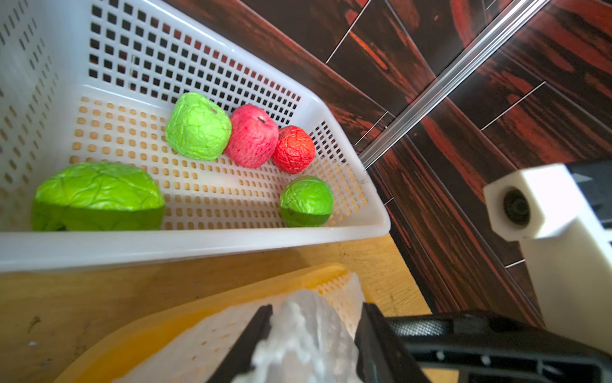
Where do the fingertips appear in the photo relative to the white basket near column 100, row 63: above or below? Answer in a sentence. In the photo, the fingertips are below the white basket near column 100, row 63.
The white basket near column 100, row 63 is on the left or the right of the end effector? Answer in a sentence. In the photo, the white basket near column 100, row 63 is found to the left of the gripper.
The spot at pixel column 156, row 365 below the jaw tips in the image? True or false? True.
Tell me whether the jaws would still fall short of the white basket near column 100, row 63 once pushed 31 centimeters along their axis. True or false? False.
